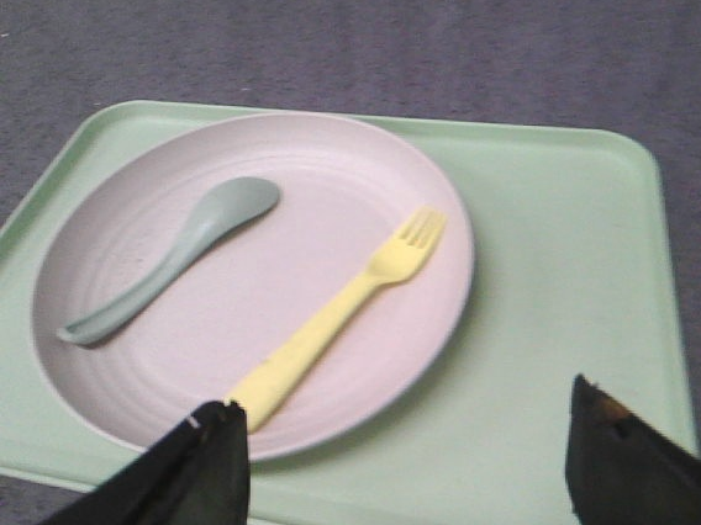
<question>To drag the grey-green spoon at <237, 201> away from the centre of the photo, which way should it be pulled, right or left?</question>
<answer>left</answer>
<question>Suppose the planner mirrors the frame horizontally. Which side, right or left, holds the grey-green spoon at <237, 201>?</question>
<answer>right</answer>
